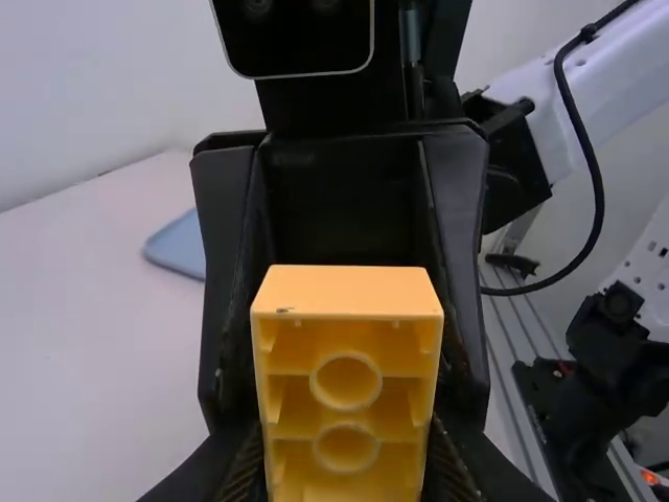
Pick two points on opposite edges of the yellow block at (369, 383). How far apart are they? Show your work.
Physical size ≈ 3.1 cm
Opposite edges: (256, 383), (435, 383)
Size in the image = 435 - 256 = 179 px
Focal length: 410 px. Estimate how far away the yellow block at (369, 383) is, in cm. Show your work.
Distance from the camera = focal length · physical size / size in the image = 410 · 3.1 / 179 = 7.1 cm
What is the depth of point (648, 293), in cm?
33.0
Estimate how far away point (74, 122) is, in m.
0.618
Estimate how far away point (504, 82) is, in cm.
24.2
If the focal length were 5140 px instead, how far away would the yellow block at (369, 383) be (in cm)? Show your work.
Distance from the camera = focal length · physical size / size in the image = 5140 · 3.1 / 179 = 89.0 cm
